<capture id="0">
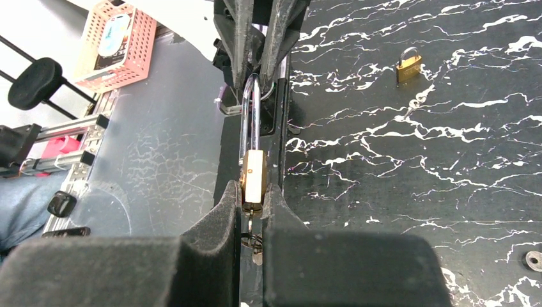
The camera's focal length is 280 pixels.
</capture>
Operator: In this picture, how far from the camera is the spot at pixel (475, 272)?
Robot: approximately 30.2 cm
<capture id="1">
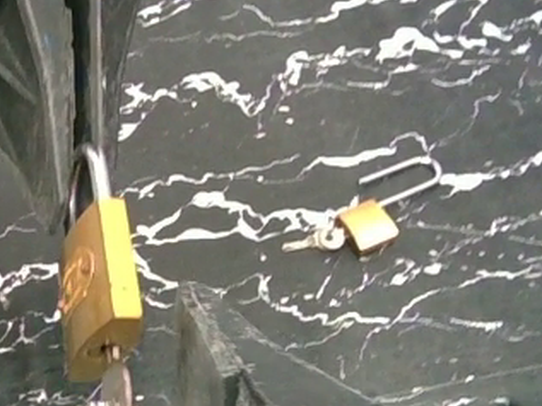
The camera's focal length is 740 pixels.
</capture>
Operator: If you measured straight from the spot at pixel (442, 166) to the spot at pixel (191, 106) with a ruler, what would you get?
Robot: approximately 17.7 cm
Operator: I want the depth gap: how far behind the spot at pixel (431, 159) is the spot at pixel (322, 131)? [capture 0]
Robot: approximately 8.7 cm
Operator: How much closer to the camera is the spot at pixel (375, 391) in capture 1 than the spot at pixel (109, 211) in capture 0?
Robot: 14.3 cm
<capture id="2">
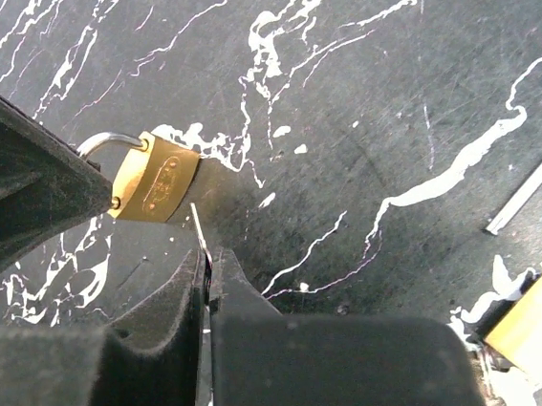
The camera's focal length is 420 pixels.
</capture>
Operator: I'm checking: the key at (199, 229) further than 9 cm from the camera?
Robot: yes
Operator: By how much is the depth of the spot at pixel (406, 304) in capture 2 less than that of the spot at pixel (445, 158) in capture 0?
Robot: 22.4 cm
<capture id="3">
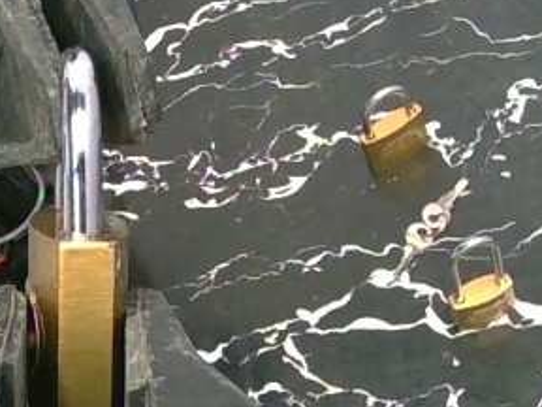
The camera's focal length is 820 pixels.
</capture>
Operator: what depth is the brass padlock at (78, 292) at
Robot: approximately 12.1 cm
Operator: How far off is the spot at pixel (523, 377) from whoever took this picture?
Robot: approximately 40.9 cm
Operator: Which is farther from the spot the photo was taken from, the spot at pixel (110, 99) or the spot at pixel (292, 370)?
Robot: the spot at pixel (292, 370)
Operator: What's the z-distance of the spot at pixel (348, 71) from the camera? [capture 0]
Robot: approximately 49.0 cm
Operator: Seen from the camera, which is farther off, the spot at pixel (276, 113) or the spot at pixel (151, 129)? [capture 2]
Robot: the spot at pixel (151, 129)
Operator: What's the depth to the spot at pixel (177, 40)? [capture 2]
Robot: approximately 20.0 cm
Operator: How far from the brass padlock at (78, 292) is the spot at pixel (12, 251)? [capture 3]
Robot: approximately 43.4 cm
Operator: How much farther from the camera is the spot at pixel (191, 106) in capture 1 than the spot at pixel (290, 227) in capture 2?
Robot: 38.9 cm
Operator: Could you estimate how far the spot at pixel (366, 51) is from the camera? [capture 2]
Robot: approximately 16.1 cm
